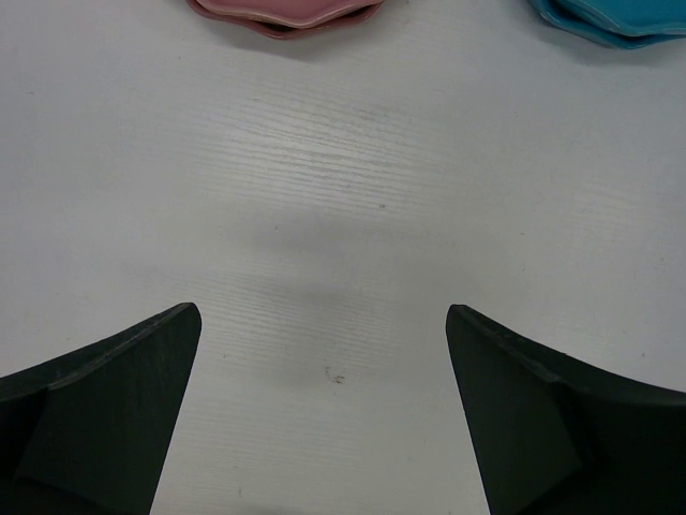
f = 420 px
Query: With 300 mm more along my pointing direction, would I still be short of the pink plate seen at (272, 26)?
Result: no
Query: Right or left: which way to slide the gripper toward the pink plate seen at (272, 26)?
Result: left
